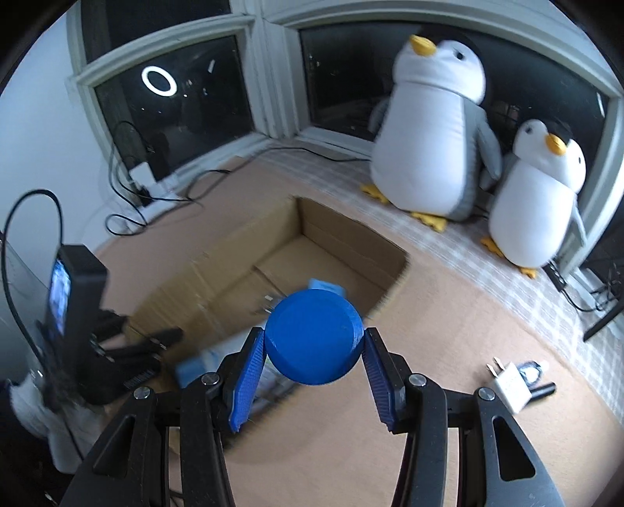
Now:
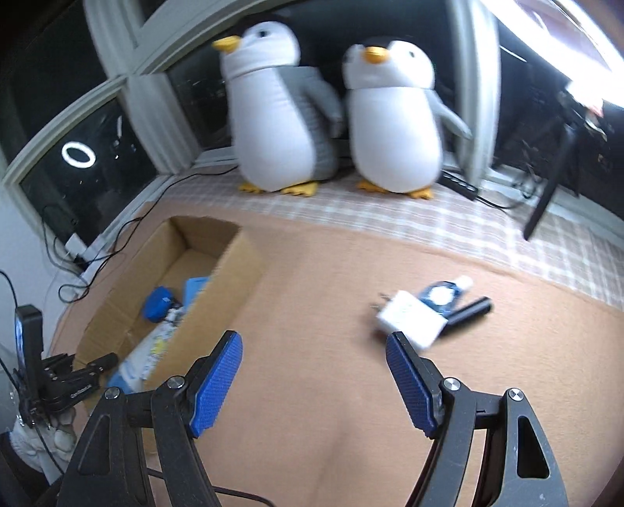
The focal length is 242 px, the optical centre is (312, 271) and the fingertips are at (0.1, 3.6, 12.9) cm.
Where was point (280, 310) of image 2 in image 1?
[409, 345]
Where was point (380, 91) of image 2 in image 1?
[544, 176]
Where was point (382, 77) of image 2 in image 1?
[551, 166]
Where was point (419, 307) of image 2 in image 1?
[519, 381]
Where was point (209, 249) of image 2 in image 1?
[333, 249]
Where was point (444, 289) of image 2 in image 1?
[534, 369]
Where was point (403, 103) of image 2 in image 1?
[556, 197]
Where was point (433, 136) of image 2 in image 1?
[561, 234]
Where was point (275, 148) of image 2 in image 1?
[429, 172]
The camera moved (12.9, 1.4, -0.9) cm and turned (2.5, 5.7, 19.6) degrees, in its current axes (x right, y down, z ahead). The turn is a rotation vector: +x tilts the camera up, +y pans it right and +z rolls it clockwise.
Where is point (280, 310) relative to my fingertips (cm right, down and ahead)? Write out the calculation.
Match in image 1: (409, 345)
Lens distortion: too large to triangulate
Depth by eye ≈ 23.7 cm
Right of the camera = (x - centre x) · depth / focal length = (280 - 312) · 23.7 / 242 = -3.1 cm
Down from the camera = (y - centre y) · depth / focal length = (310 - 271) · 23.7 / 242 = 3.8 cm
From the fingertips = (right, down, depth) - fingertips = (-3.1, 3.8, 23.7) - (0.1, 3.6, 12.9) = (-3.2, 0.2, 10.8) cm
Between the fingers? no
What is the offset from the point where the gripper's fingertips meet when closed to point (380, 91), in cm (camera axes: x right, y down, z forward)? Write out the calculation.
Match in image 1: (544, 176)
Lens distortion: too large to triangulate
Depth by eye ≈ 20.3 cm
Right of the camera ≈ 7.4 cm
Down from the camera ≈ -19.7 cm
From the fingertips = (right, down, depth) - fingertips = (7.4, -19.7, 20.3) - (0.1, 3.6, 12.9) = (7.3, -23.3, 7.4) cm
Between the fingers? no
